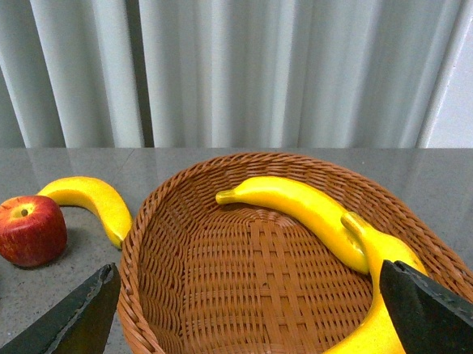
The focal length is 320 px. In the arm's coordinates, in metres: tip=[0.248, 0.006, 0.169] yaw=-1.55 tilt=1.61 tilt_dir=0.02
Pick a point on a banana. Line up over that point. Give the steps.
Banana: at (93, 203)
Going straight down, the gripper lands: below the image
Error right in the image ≈ -0.159 m
Error up in the image ≈ 0.263 m
Image right, in the arm's axes = (cos(yaw), sin(yaw)) = (cos(-1.55), sin(-1.55)) = (0.021, -1.000)
Image up, in the arm's axes = (-sin(yaw), cos(yaw)) = (1.000, 0.021)
Move = error right * image right + error up * image up = -0.159 * (0.021, -1.000) + 0.263 * (1.000, 0.021) = (0.260, 0.165) m
Goal = tip + move = (0.248, 0.006) + (0.260, 0.165) = (0.508, 0.171) m
Length of the move = sqrt(0.260^2 + 0.165^2) = 0.308 m
Lined up before moving (within 0.02 m)? 0.308 >= 0.02, so no
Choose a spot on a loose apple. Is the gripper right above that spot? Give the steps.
Loose apple: at (28, 230)
Going straight down, the gripper lands: below the image
Error right in the image ≈ -0.189 m
Error up in the image ≈ 0.178 m
Image right, in the arm's axes = (cos(yaw), sin(yaw)) = (cos(-1.55), sin(-1.55)) = (0.021, -1.000)
Image up, in the arm's axes = (-sin(yaw), cos(yaw)) = (1.000, 0.021)
Move = error right * image right + error up * image up = -0.189 * (0.021, -1.000) + 0.178 * (1.000, 0.021) = (0.174, 0.193) m
Goal = tip + move = (0.248, 0.006) + (0.174, 0.193) = (0.422, 0.199) m
Length of the move = sqrt(0.174^2 + 0.193^2) = 0.260 m
Lined up (within 0.02 m)? 0.260 >= 0.02, so no
